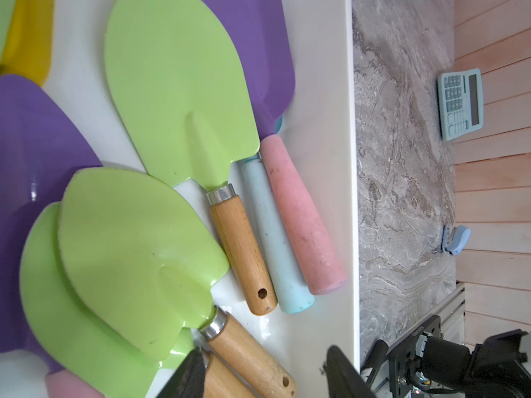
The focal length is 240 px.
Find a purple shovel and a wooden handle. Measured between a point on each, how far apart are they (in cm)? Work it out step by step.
Purple shovel: at (253, 20), depth ≈ 16.4 cm
Wooden handle: at (233, 229), depth ≈ 15.5 cm
Offset in the image plane ≈ 13.3 cm
Depth offset = 16.4 − 15.5 = 0.9 cm
Total distance = √(offset in the image plane² + depth offset²) = √(13.3² + 0.9²) = 13.3 cm
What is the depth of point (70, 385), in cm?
10.5
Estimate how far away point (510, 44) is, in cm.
50.8
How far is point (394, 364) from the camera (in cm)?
34.0
